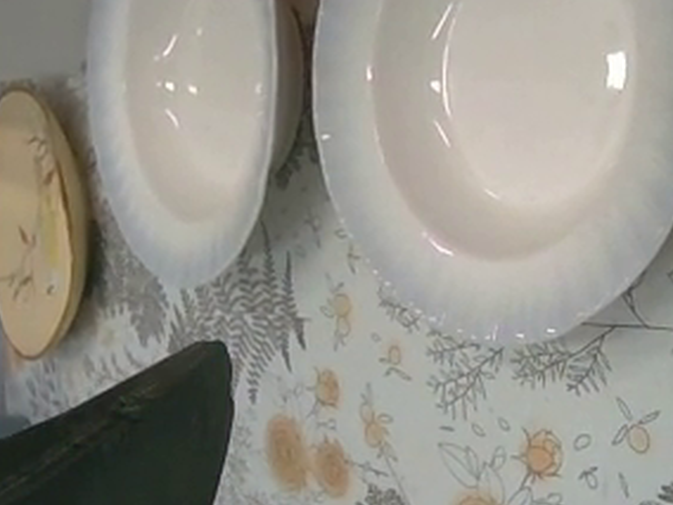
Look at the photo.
Okay, the spot at (138,233) versus the spot at (614,321): which one's closer to the camera?

the spot at (614,321)

Tell me how far into the scene the spot at (278,382) sits, measured from the camera. Measure in inches.

~19.4 inches

What's the range from the camera to the spot at (266,8)? Measure in inches.

~15.5 inches

Tell me the distance from the camera to the spot at (520,235). Measure in inches.

~12.4 inches

